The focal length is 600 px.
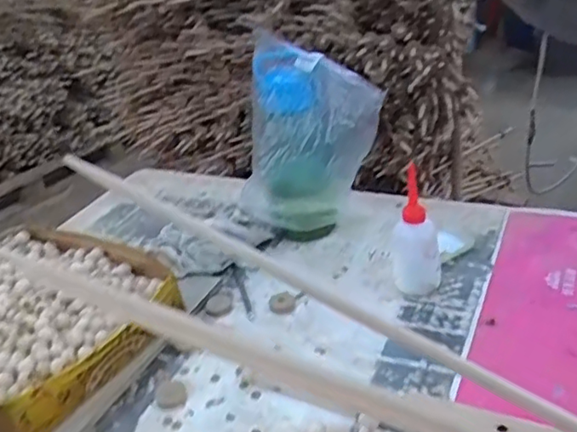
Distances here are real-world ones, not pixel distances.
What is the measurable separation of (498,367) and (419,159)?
92.6 cm

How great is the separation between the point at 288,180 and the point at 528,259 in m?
0.35

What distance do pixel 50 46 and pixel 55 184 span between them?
579 mm

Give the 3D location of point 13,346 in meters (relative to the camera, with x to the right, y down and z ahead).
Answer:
(-0.325, 0.154, 0.704)

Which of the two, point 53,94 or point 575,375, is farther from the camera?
point 53,94

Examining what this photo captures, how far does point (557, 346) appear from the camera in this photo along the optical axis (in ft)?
2.17

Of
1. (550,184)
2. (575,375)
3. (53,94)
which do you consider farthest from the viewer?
(53,94)

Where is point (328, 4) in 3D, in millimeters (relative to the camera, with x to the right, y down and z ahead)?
(91, -486, 1372)

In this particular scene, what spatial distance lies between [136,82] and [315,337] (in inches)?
43.18

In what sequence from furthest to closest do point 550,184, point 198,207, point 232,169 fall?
point 550,184 → point 232,169 → point 198,207

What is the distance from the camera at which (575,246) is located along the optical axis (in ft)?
2.67

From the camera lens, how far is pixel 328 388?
2.228ft

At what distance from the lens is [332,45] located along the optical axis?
1.35 metres

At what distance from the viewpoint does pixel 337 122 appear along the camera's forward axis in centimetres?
78.0

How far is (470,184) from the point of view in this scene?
73.22 inches

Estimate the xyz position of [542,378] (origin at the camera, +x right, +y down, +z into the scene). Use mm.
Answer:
(267, 171, 628)

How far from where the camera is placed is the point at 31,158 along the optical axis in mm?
2557

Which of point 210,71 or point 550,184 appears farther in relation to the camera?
point 550,184

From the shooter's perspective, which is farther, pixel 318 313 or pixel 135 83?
pixel 135 83

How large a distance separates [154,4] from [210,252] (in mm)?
888

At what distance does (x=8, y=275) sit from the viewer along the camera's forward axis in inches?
32.61

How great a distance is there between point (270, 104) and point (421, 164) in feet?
2.65

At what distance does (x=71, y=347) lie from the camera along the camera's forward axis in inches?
26.69
